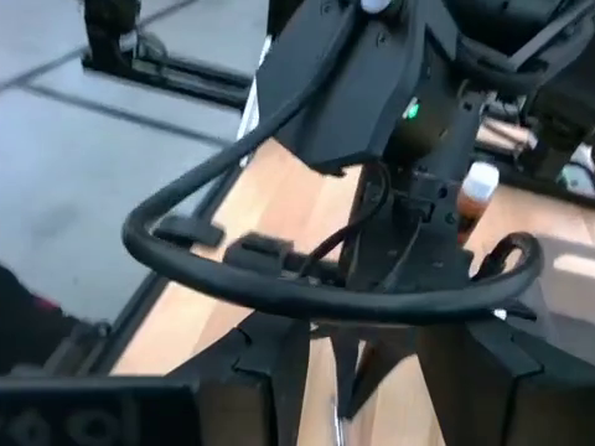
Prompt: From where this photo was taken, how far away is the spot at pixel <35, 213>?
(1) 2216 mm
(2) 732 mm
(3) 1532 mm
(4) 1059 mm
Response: (3) 1532 mm

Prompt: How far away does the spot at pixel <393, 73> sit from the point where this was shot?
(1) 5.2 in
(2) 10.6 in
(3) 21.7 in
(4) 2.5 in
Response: (1) 5.2 in

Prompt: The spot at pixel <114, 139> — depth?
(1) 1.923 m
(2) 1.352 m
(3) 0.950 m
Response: (1) 1.923 m

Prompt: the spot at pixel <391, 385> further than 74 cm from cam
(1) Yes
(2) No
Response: (2) No

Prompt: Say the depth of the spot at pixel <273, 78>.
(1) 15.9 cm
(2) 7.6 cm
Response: (1) 15.9 cm

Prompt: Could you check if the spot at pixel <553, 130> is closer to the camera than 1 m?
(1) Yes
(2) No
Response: (1) Yes

